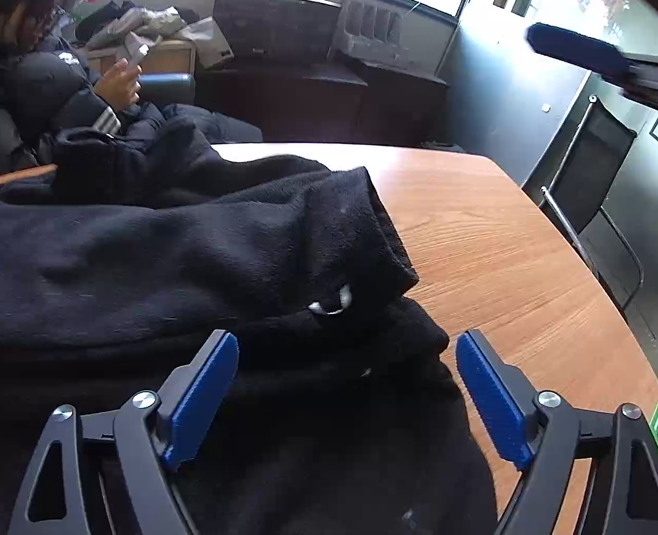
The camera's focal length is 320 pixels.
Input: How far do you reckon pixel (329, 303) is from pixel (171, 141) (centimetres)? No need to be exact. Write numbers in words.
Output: Twenty-three centimetres.
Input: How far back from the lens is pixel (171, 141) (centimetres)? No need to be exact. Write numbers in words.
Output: Twenty-eight centimetres.
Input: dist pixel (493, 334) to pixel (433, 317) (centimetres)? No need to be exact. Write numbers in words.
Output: Six centimetres.
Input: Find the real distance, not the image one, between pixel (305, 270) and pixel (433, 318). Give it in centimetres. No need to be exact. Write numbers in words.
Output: Eleven centimetres.
